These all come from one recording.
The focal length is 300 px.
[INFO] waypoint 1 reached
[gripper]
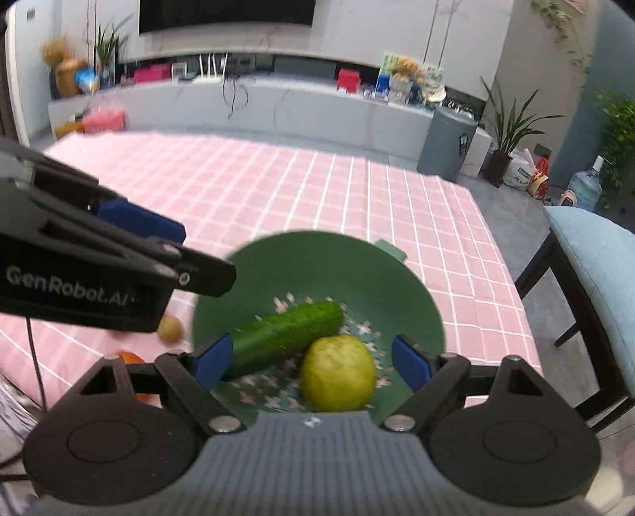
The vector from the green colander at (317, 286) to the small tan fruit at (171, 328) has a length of 153 millimeters.
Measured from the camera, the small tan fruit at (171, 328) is 251 millimeters away.
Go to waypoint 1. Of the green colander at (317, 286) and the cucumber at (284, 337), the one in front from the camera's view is the cucumber.
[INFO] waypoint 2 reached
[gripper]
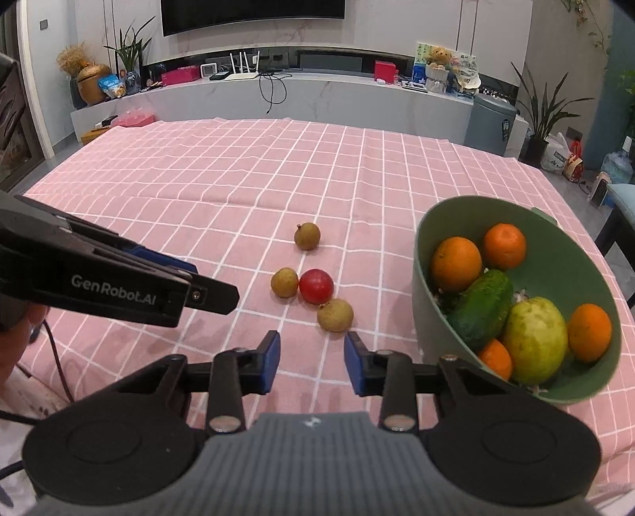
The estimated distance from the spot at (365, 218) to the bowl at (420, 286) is 182 millimeters.
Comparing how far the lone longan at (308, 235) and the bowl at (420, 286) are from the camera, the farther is the lone longan.
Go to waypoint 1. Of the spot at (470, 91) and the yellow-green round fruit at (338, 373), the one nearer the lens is the yellow-green round fruit at (338, 373).
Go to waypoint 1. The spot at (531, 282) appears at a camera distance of 568 millimeters.
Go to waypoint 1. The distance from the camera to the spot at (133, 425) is 47 millimeters.
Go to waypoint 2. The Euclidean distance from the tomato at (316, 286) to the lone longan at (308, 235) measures 65 millimeters.
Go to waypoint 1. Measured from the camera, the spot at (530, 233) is 1380 millimeters away.
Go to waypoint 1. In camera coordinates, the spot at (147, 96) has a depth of 1533 millimeters.
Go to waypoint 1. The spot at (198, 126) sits 1684 millimeters from the camera.
